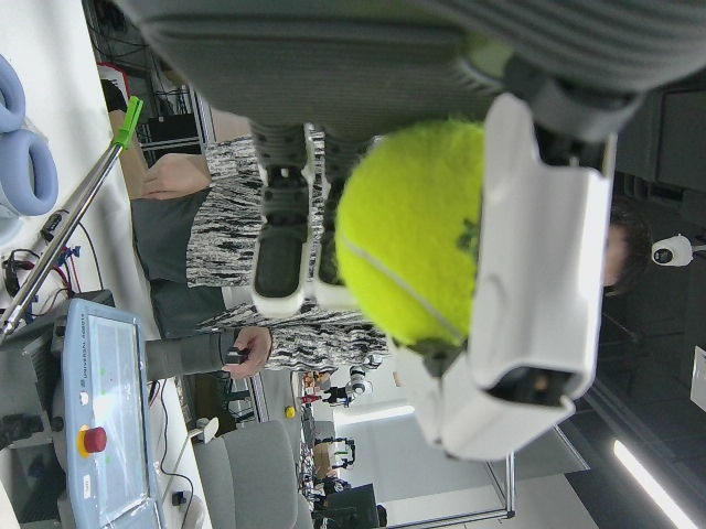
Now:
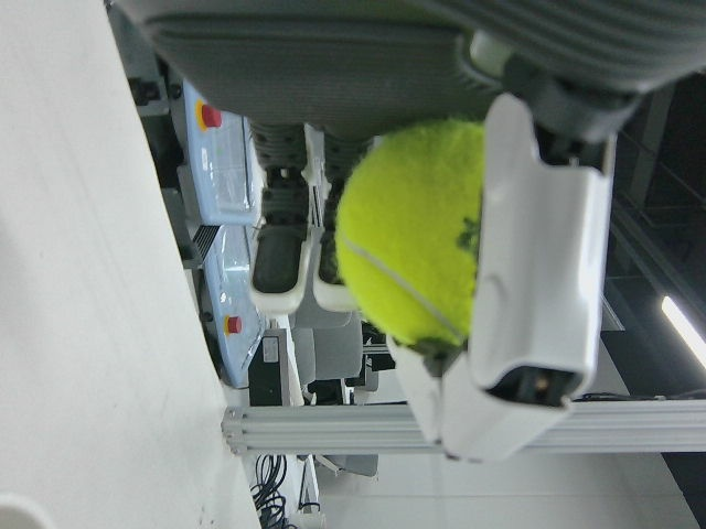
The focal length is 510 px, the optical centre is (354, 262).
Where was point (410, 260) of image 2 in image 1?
moved
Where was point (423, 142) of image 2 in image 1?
moved
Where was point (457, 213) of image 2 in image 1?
moved
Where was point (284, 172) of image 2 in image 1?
on the gripper
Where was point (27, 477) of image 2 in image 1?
out of view
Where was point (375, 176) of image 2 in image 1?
moved
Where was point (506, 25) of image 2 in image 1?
on the gripper
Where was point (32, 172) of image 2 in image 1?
out of view
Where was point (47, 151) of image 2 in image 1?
out of view
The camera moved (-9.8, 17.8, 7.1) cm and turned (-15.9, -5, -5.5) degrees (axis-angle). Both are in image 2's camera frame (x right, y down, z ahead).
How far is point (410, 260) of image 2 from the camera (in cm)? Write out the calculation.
In image 1: it moved, so can't triangulate
Estimated depth ≈ 11.2 cm
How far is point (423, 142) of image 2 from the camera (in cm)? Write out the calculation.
In image 1: it moved, so can't triangulate
Estimated depth ≈ 11.0 cm
